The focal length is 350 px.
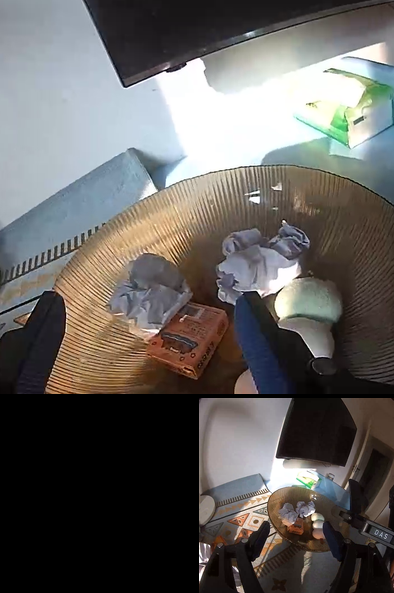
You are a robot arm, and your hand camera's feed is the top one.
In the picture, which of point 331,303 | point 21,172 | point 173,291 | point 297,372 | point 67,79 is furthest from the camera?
point 21,172

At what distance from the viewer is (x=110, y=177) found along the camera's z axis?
48.4 cm

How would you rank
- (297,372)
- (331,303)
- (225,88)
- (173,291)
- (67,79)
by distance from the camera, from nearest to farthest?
(297,372) → (331,303) → (173,291) → (67,79) → (225,88)

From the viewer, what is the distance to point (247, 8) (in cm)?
35.1

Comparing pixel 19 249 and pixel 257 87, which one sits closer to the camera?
pixel 19 249

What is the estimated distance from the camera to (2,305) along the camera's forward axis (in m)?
0.369

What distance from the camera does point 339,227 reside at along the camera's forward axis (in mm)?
266

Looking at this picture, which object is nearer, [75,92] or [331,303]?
[331,303]

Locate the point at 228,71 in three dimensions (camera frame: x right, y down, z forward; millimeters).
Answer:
(51, -186, 491)

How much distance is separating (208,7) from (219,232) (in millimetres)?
240

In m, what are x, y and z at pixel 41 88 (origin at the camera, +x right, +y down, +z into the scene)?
(-0.204, -0.148, 0.414)

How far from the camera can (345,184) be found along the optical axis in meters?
0.267

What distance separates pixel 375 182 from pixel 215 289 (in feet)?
0.701

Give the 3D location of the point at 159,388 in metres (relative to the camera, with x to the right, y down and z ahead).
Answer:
(-0.023, 0.141, 0.226)

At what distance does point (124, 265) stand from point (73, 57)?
0.941 ft

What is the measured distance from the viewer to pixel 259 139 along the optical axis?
0.505 m

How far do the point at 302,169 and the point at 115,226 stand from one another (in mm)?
173

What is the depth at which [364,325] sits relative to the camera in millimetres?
206

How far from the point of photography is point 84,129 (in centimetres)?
46.1

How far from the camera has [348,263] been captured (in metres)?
0.248

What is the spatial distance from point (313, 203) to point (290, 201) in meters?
0.023

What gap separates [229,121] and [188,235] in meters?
0.258

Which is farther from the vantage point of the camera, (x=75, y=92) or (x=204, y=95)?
(x=204, y=95)
